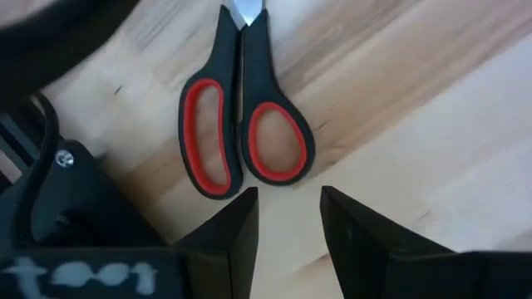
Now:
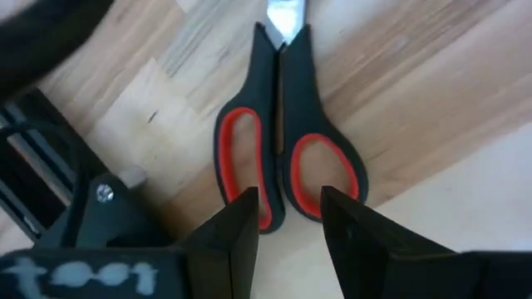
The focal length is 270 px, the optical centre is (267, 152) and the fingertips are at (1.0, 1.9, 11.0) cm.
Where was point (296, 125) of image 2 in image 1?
[254, 97]
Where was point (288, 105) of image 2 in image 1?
[248, 79]
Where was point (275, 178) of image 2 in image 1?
[235, 146]
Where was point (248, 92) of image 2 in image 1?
[213, 66]
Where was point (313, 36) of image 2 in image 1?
[270, 20]
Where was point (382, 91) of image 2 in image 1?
[326, 71]
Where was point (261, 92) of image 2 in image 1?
[224, 67]
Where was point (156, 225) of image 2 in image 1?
[118, 196]
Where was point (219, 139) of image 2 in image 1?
[184, 110]
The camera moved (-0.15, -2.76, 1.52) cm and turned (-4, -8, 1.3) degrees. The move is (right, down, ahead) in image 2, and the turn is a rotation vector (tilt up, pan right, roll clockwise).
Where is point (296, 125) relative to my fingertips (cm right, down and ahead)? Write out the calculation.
Match in image 1: (254, 97)
Lens distortion: small
Without the rotation = (254, 97) rotated by (4, 8, -1.3) degrees = (290, 77)
Shift in y = 77 - 125 = -48 px
Pixels from centre = 77 - 152 = -75 px
Depth = (focal length * move down - pixels from centre * move ahead) / shift = (270 * (-2.76) - (-75) * 1.52) / (-48) = (-745.2 - (-114)) / (-48) = -631.2 / (-48) = 13.2 cm
Right of the camera = (x - centre x) * depth / focal length = (296 - 267) * 13.2 / 270 = 1.4 cm
Down from the camera = (y - centre y) * depth / focal length = (125 - 152) * 13.2 / 270 = -1.3 cm
Offset = (right, down, depth) - fingertips = (1.4, -1.3, 13.2) - (1.0, 1.9, 11.0) = (0.4, -3.2, 2.2) cm
Would closing now pinch that exact spot? no
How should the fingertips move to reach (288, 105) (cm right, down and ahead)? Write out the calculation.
Match in image 1: (248, 79)
Lens distortion: small
Without the rotation = (248, 79) rotated by (4, 8, -1.3) degrees = (284, 58)
Shift in y = 58 - 105 = -47 px
Pixels from centre = 58 - 152 = -94 px
Depth = (focal length * move down - pixels from centre * move ahead) / shift = (270 * (-2.76) - (-94) * 1.52) / (-47) = (-745.2 - (-142.88)) / (-47) = -602.32 / (-47) = 12.8 cm
Right of the camera = (x - centre x) * depth / focal length = (288 - 267) * 12.8 / 270 = 1.0 cm
Down from the camera = (y - centre y) * depth / focal length = (105 - 152) * 12.8 / 270 = -2.2 cm
Offset = (right, down, depth) - fingertips = (1.0, -2.2, 12.8) - (1.0, 1.9, 11.0) = (0.0, -4.1, 1.8) cm
Would closing now pinch that exact spot? no
